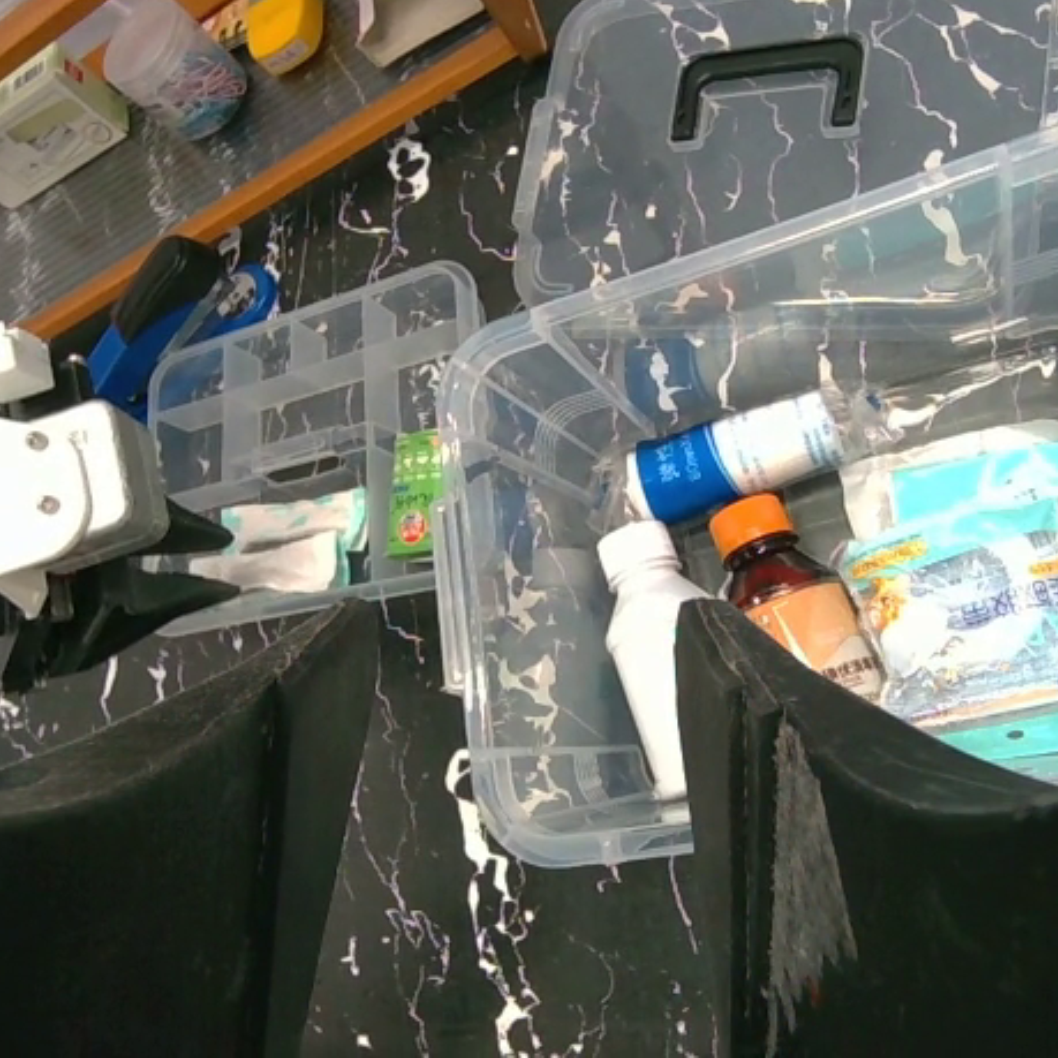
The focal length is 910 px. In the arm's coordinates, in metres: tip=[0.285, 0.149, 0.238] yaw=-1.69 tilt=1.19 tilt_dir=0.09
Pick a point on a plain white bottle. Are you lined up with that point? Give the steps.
Plain white bottle: pixel (641, 563)
Spot straight below the gripper: (810, 688)
Error right in the image ~ -0.052 m
Error up in the image ~ 0.047 m
Image right, in the arm's axes = (cos(yaw), sin(yaw)) = (cos(-1.69), sin(-1.69)) = (-0.119, -0.993)
Image up, in the arm's axes = (-sin(yaw), cos(yaw)) = (0.993, -0.119)
Move = error right * image right + error up * image up = -0.052 * (-0.119, -0.993) + 0.047 * (0.993, -0.119) = (0.053, 0.046) m
New position = tip + move = (0.285, 0.149) + (0.053, 0.046) = (0.338, 0.195) m
Length of the move = sqrt(0.053**2 + 0.046**2) = 0.070 m
Lined up (within 0.02 m)? 0.070 >= 0.02, so no
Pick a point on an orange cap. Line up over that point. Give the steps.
Orange cap: pixel (752, 517)
Spot straight below the gripper: (810, 688)
Error right in the image ~ -0.009 m
Error up in the image ~ 0.060 m
Image right, in the arm's axes = (cos(yaw), sin(yaw)) = (cos(-1.69), sin(-1.69)) = (-0.119, -0.993)
Image up, in the arm's axes = (-sin(yaw), cos(yaw)) = (0.993, -0.119)
Move = error right * image right + error up * image up = -0.009 * (-0.119, -0.993) + 0.060 * (0.993, -0.119) = (0.061, 0.002) m
New position = tip + move = (0.285, 0.149) + (0.061, 0.002) = (0.346, 0.151) m
Length of the move = sqrt(0.061**2 + 0.002**2) = 0.061 m
Already lined up (within 0.02 m)? 0.061 >= 0.02, so no
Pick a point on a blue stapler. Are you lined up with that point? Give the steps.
Blue stapler: pixel (185, 298)
Spot straight below the gripper: (810, 688)
Error right in the image ~ -0.297 m
Error up in the image ~ 0.208 m
Image right, in the arm's axes = (cos(yaw), sin(yaw)) = (cos(-1.69), sin(-1.69)) = (-0.119, -0.993)
Image up, in the arm's axes = (-sin(yaw), cos(yaw)) = (0.993, -0.119)
Move = error right * image right + error up * image up = -0.297 * (-0.119, -0.993) + 0.208 * (0.993, -0.119) = (0.242, 0.270) m
New position = tip + move = (0.285, 0.149) + (0.242, 0.270) = (0.527, 0.419) m
Length of the move = sqrt(0.242**2 + 0.270**2) = 0.363 m
Lined up (within 0.02 m)? 0.363 >= 0.02, so no
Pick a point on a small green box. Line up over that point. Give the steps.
Small green box: pixel (416, 452)
Spot straight below the gripper: (810, 688)
Error right in the image ~ -0.164 m
Error up in the image ~ 0.110 m
Image right, in the arm's axes = (cos(yaw), sin(yaw)) = (cos(-1.69), sin(-1.69)) = (-0.119, -0.993)
Image up, in the arm's axes = (-sin(yaw), cos(yaw)) = (0.993, -0.119)
Move = error right * image right + error up * image up = -0.164 * (-0.119, -0.993) + 0.110 * (0.993, -0.119) = (0.129, 0.150) m
New position = tip + move = (0.285, 0.149) + (0.129, 0.150) = (0.414, 0.299) m
Length of the move = sqrt(0.129**2 + 0.150**2) = 0.198 m
Already lined up (within 0.02 m)? 0.198 >= 0.02, so no
